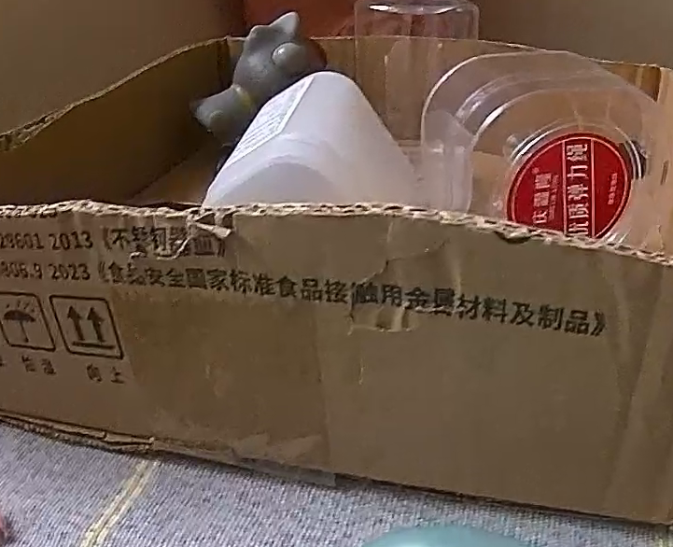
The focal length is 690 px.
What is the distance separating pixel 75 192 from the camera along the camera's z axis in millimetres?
286

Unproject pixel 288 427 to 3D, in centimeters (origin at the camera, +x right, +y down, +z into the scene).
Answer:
(-1.2, 3.8, 17.1)

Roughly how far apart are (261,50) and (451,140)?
6.53 inches

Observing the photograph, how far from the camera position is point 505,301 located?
0.136 metres

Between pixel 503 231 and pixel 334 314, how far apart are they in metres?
0.041

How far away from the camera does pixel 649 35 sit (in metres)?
0.897

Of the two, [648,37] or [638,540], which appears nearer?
[638,540]

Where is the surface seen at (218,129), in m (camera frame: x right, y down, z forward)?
(-0.057, -0.071, 0.331)

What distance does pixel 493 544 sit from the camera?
0.128 meters

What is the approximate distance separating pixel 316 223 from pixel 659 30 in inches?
37.12

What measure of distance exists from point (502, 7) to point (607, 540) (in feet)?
3.115

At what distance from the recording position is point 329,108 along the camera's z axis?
0.672 ft

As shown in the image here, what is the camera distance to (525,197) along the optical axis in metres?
0.204

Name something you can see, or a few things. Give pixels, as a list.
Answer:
- clear jar [546, 161]

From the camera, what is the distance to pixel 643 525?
6.26 inches

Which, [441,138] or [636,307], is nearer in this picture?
[636,307]

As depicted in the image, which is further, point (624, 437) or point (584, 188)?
point (584, 188)

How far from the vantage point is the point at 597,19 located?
0.918 meters
